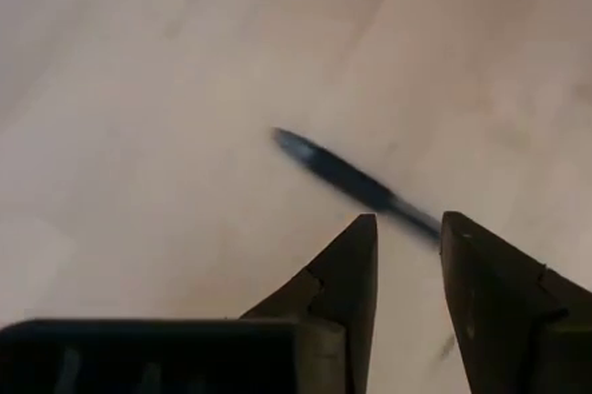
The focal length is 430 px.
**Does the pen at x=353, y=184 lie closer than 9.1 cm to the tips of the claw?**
yes

